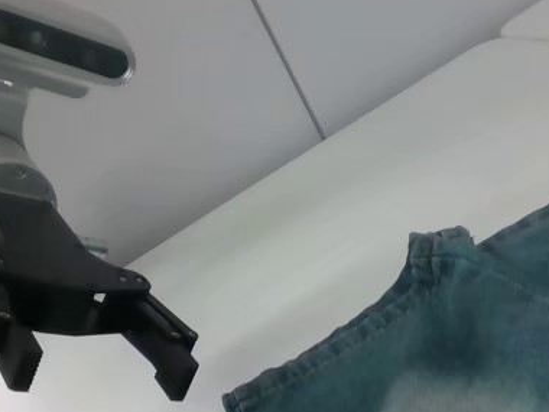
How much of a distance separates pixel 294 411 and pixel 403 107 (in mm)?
441

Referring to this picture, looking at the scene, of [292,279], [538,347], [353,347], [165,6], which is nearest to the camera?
[538,347]

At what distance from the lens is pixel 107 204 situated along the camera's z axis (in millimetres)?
860

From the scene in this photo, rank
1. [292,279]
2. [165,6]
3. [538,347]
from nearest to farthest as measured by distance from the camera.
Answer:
[538,347] < [292,279] < [165,6]

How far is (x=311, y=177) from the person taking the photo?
0.835 metres

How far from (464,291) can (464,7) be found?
1.627ft

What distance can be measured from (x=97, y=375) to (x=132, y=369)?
0.040 metres

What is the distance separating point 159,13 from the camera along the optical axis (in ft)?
2.698

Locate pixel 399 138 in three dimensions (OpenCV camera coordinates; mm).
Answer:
(113, -61, 808)

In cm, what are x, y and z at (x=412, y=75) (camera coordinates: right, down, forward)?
(14.2, -13.4, 92.8)

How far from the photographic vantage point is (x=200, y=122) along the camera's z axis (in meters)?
0.866

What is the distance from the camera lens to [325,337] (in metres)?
0.559

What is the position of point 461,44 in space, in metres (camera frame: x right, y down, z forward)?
(0.193, -0.167, 0.936)

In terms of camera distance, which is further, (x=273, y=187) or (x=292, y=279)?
(x=273, y=187)

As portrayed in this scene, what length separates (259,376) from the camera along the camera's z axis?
0.556 metres

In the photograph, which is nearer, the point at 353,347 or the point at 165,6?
the point at 353,347

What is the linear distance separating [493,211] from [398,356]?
15.0 centimetres

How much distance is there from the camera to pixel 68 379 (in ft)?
2.308

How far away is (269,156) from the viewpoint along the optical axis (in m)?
0.903

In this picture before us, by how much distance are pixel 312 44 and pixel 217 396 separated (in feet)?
1.417

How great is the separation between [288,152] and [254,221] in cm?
12.7

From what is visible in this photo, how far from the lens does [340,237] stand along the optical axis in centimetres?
68.4

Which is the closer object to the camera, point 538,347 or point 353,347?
point 538,347
